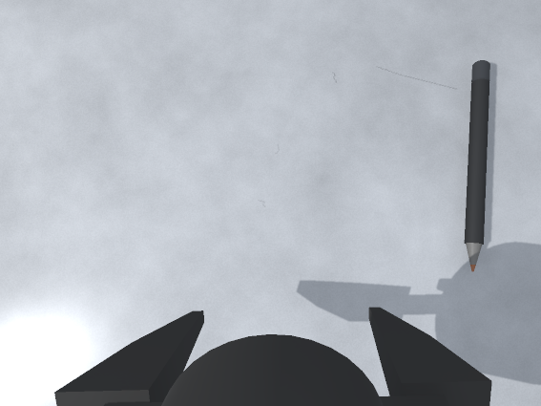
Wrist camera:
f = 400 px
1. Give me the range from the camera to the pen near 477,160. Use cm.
It's roughly 21.8 centimeters from the lens.
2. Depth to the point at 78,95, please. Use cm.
The camera is 26.4 centimeters from the point at 78,95.
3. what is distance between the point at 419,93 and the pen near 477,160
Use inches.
It's about 2.2 inches.
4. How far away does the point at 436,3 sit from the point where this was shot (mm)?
The camera is 249 millimeters from the point at 436,3.
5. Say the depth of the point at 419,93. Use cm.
That's 23.9 centimeters.
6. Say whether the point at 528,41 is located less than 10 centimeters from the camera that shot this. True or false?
False
